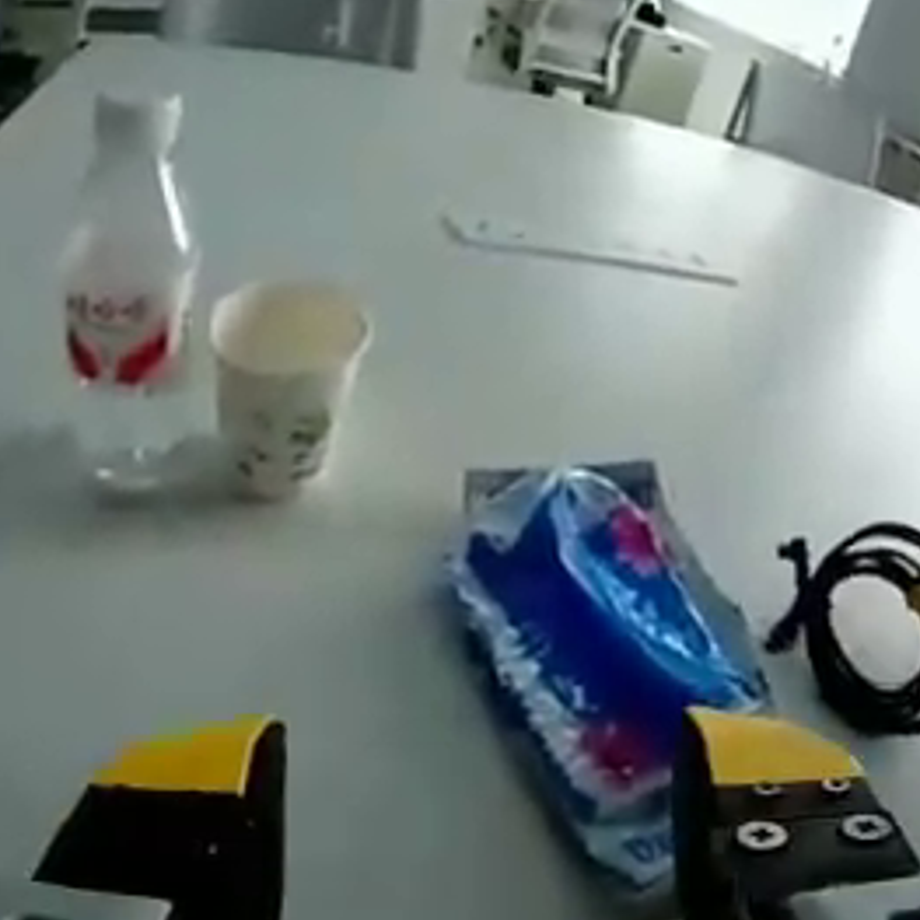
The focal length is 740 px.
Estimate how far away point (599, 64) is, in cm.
326.1
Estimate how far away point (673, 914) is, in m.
0.214
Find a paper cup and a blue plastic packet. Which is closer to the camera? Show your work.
Paper cup: pixel (285, 337), depth ≈ 33.2 cm
Blue plastic packet: pixel (603, 631), depth ≈ 27.3 cm
Comparison: 27.3 < 33.2
Closer: blue plastic packet
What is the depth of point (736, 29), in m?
3.556
